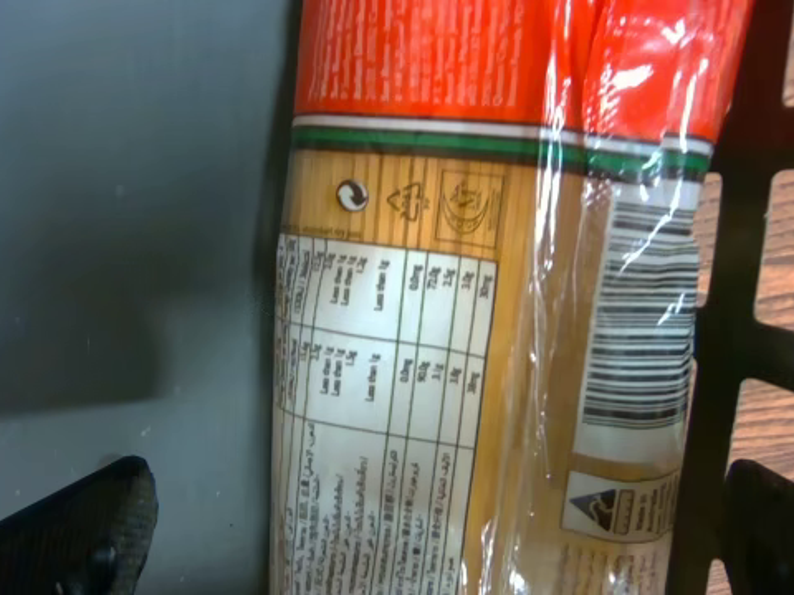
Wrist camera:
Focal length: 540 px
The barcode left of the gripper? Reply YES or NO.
NO
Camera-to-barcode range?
8.2 centimeters
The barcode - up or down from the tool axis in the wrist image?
up
